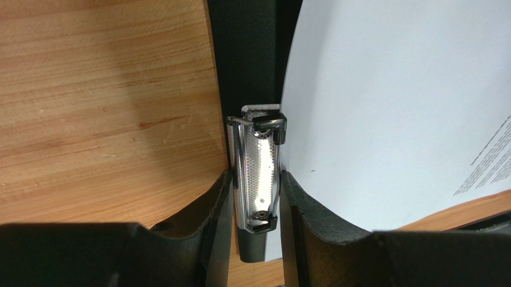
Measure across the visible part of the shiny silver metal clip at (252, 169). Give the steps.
Actual size ~ 2.6 cm
Edge pixels: (232, 171), (279, 167)
Size in pixels = sqrt((279 - 232)**2 + (171 - 167)**2) = 47 px
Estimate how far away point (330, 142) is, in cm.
15.9
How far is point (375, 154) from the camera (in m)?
0.182
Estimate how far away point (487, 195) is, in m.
0.295
